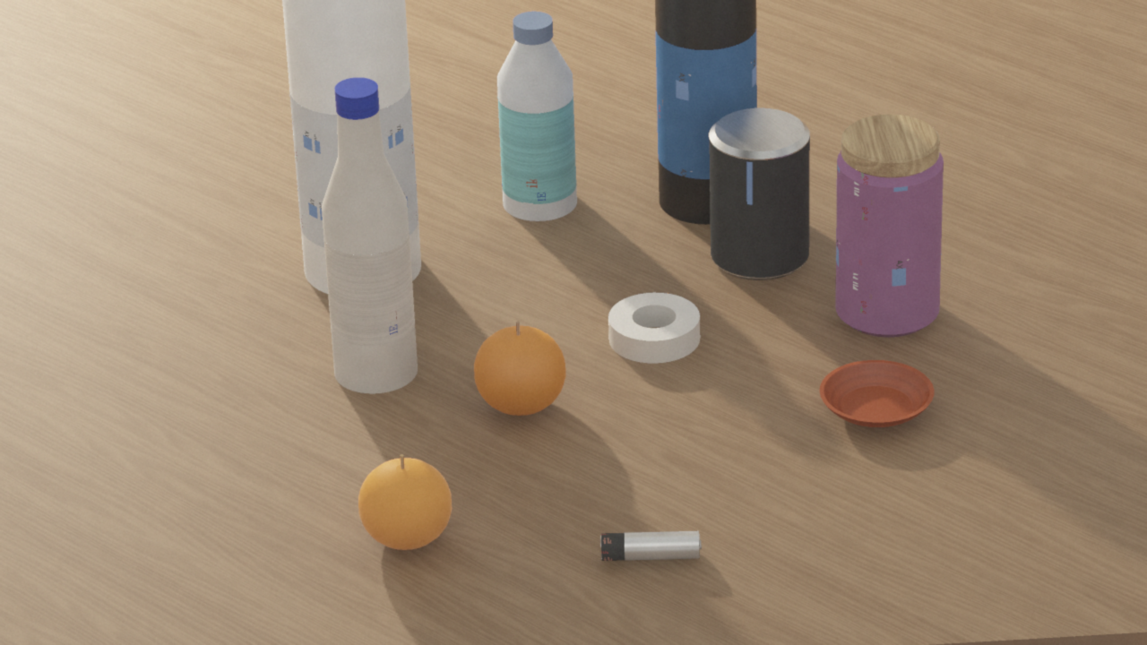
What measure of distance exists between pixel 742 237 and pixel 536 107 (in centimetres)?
18.9

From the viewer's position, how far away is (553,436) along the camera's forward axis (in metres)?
2.547

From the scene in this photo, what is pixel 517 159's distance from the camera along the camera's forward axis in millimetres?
2776

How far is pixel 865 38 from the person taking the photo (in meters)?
3.039

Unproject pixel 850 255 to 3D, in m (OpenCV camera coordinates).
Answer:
(0.199, -0.048, 2.616)

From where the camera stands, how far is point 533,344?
254.2cm

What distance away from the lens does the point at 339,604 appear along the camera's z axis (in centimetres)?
238.7

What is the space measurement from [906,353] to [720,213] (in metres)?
0.181

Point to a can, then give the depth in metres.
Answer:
(759, 193), 2.672 metres

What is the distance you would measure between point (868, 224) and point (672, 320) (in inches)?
6.52

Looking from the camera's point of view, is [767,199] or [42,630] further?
[767,199]

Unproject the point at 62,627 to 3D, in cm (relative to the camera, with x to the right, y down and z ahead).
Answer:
(-33.2, 19.8, 237.4)

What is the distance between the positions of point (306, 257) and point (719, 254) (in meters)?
0.308

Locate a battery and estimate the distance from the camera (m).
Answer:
[651,546], 2.407 m

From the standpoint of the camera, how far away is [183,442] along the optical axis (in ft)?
8.382

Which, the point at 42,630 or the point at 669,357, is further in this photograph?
the point at 669,357

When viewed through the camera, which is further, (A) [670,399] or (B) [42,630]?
(A) [670,399]

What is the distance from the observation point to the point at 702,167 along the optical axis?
2.761 m

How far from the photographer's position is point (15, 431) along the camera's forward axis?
8.441 ft
